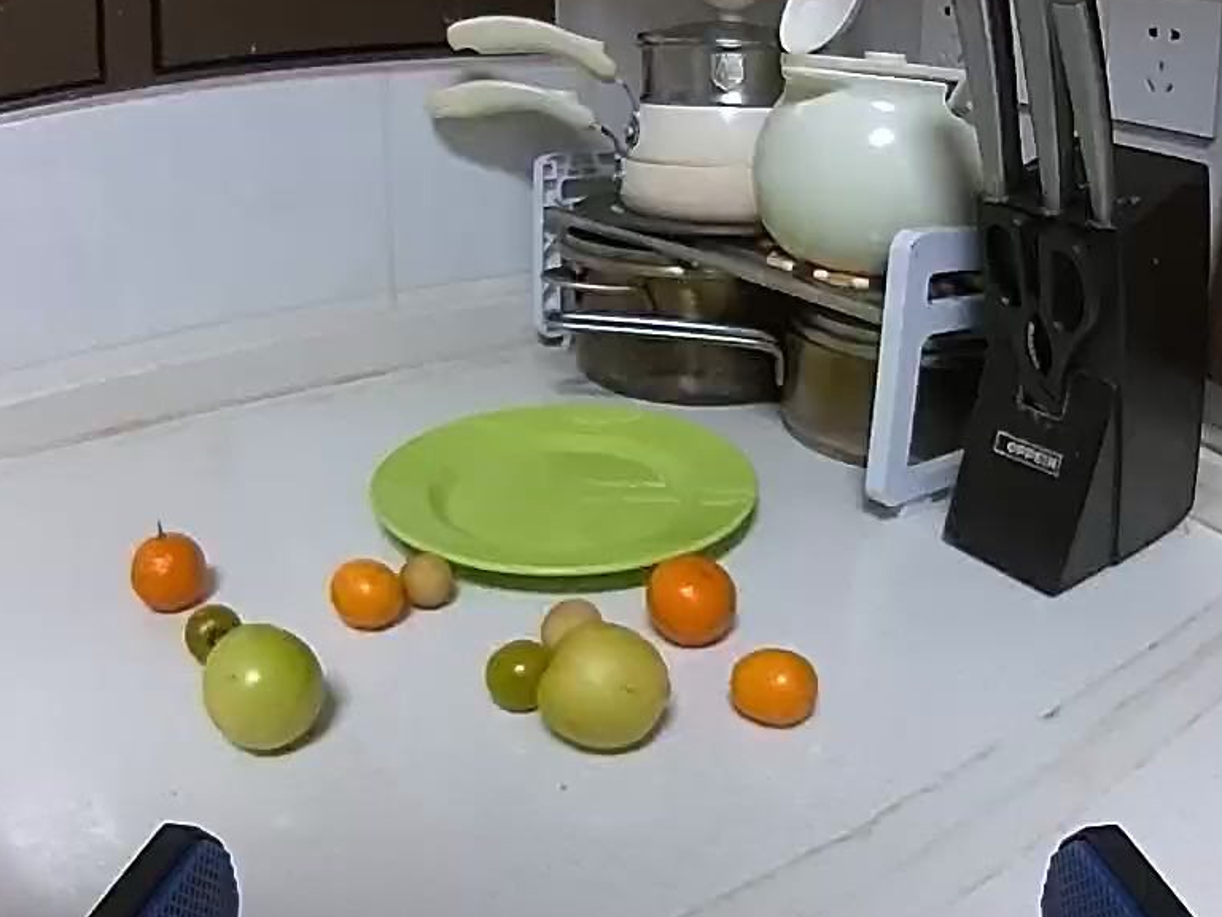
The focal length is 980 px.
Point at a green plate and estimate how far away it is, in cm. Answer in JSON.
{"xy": [587, 487], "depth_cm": 58.1}
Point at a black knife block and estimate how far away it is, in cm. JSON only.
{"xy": [1082, 473], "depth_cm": 46.1}
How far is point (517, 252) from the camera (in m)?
0.818
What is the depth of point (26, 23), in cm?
56.2
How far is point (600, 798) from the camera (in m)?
0.358
